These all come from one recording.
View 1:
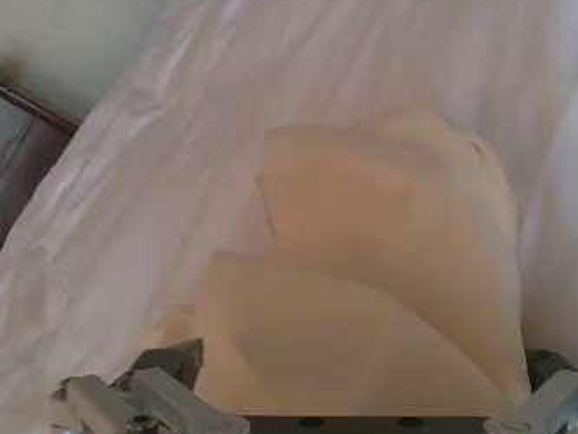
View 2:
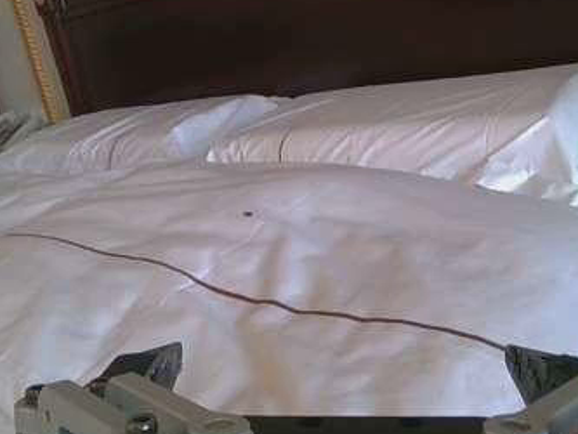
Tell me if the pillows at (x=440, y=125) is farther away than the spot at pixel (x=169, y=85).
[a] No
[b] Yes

a

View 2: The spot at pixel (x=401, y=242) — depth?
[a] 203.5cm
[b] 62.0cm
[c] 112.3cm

b

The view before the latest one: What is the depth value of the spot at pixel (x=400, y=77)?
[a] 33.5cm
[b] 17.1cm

a

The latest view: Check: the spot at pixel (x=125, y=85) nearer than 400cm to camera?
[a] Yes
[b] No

a

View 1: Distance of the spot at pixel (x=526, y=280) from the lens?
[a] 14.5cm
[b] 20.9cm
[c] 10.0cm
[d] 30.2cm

b

